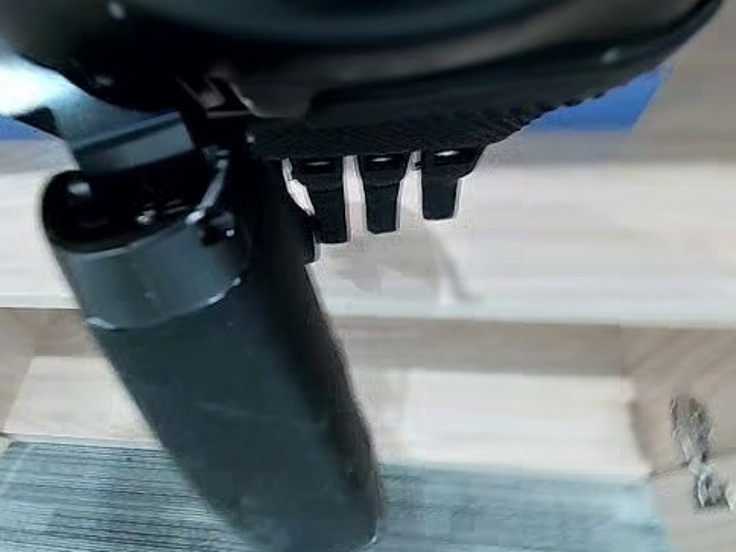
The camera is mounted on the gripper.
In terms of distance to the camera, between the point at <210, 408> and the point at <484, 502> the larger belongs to the point at <484, 502>.
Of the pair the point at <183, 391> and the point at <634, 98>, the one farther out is the point at <634, 98>.
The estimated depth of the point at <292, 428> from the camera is 0.091 m.
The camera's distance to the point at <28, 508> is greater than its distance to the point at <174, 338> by 0.515 m.
